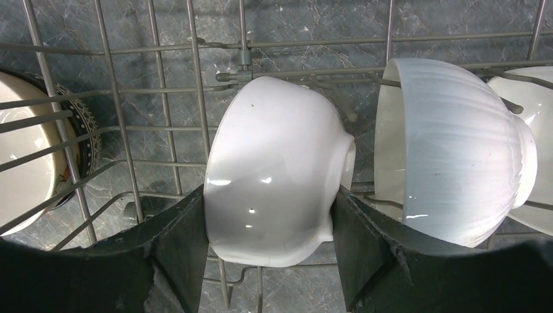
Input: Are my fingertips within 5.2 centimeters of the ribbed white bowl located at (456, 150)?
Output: No
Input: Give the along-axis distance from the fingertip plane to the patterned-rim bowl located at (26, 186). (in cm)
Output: 1.5 centimeters
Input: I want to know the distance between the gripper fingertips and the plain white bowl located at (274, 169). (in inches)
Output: 1.3 inches
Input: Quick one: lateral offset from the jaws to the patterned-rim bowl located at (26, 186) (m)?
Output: Left by 0.155 meters
